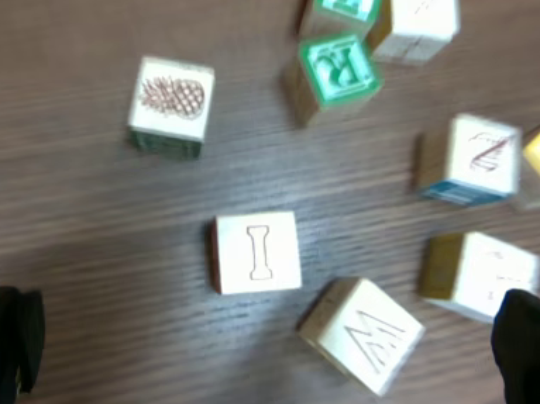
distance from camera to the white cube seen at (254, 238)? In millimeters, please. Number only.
174
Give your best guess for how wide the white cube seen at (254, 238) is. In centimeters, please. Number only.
3.2
